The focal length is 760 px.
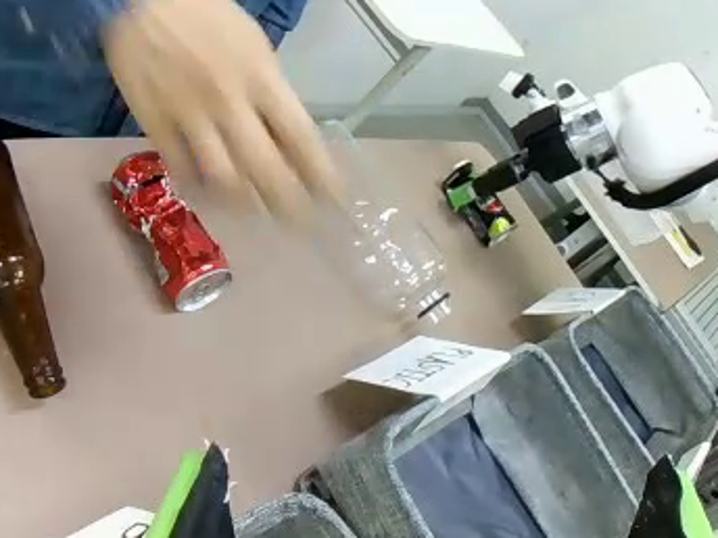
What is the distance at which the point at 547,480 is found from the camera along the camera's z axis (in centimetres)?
72.6

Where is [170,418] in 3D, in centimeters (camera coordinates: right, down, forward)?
(-13.7, 10.7, 53.1)

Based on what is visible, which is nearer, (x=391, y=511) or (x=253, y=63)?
(x=253, y=63)

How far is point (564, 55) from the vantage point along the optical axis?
3678mm

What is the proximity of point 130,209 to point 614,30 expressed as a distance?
3430 millimetres

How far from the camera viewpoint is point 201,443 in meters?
0.53

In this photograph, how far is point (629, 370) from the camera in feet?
3.31

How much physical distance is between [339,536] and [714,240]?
8.567 ft

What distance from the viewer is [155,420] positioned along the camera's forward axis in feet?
1.71

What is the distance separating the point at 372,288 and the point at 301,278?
94mm

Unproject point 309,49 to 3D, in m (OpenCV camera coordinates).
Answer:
(-0.166, -0.736, 2.459)

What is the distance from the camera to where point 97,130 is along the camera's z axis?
2.536 feet

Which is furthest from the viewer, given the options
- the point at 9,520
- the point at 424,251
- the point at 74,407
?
the point at 424,251

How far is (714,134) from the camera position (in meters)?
0.76

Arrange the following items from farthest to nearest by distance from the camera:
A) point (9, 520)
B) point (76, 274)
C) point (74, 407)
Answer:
point (76, 274), point (74, 407), point (9, 520)

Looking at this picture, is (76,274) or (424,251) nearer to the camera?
(76,274)

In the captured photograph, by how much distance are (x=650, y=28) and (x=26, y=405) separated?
11.737 ft

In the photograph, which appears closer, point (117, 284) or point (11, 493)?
point (11, 493)

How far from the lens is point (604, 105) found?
2.913ft

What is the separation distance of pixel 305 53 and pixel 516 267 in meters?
1.66

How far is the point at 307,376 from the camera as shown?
64.7cm

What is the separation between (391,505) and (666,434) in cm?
62.8

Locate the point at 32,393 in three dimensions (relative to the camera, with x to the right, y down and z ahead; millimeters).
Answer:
(-207, 77, 445)
